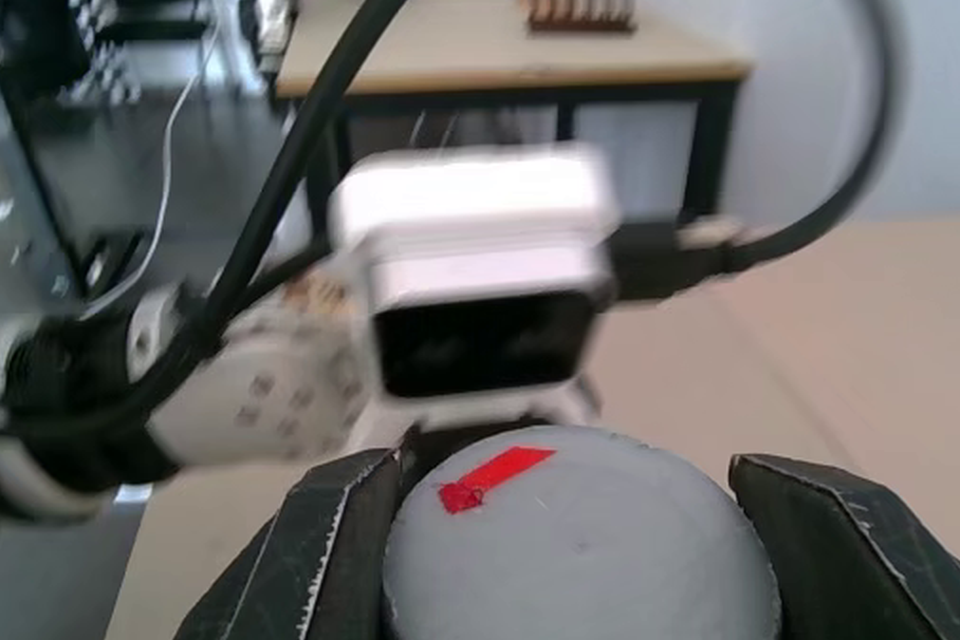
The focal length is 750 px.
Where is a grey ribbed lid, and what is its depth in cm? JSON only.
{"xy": [585, 621], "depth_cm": 8.1}
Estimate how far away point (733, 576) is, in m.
0.087
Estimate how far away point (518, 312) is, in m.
0.137
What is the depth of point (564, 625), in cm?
8.1
